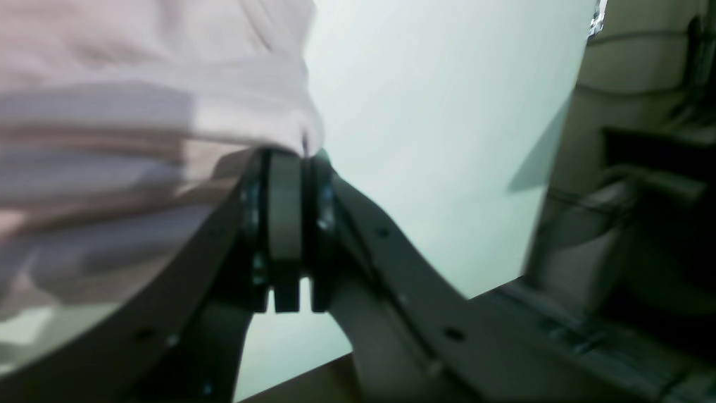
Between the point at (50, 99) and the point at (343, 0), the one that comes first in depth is the point at (50, 99).
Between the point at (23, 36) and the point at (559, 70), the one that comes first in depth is the point at (23, 36).
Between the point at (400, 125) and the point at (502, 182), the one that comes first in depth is the point at (400, 125).
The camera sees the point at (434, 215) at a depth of 0.276 meters.
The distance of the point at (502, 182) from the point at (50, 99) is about 0.288 meters.
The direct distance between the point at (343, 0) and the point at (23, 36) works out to 0.125 meters.
